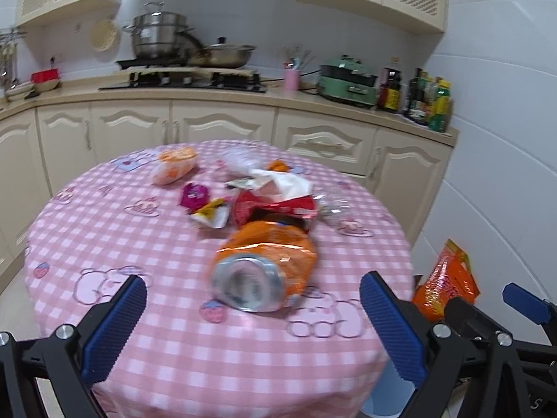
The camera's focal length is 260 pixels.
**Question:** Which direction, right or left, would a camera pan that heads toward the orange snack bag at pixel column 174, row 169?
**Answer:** Left.

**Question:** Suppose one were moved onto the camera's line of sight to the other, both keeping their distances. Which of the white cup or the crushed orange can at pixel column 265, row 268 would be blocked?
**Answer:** The white cup.

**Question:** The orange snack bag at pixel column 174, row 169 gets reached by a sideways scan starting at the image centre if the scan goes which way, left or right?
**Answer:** Left.

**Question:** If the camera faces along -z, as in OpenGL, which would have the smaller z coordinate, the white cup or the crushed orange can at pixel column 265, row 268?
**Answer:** The white cup.

